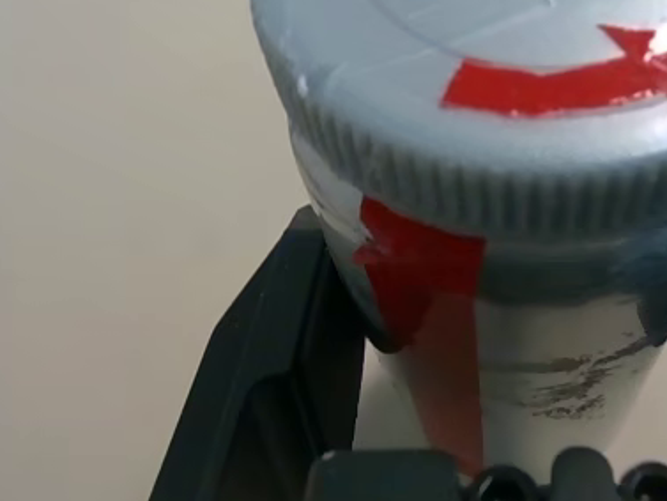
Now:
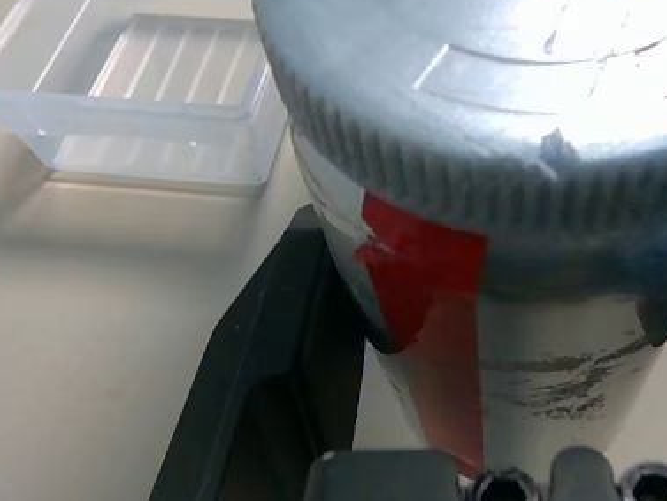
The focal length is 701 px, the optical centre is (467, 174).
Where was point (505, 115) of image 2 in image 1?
moved
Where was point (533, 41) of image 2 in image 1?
moved
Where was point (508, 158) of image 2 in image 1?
moved
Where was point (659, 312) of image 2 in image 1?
on the gripper
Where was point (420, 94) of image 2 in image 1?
moved
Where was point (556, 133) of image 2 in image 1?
moved
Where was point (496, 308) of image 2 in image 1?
on the gripper
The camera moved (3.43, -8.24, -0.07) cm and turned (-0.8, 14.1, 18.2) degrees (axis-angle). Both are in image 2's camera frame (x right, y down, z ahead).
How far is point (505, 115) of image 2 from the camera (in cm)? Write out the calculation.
In image 1: it moved, so can't triangulate
Estimated depth ≈ 6.2 cm
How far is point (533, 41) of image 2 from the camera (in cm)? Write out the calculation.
In image 1: it moved, so can't triangulate
Estimated depth ≈ 6.8 cm
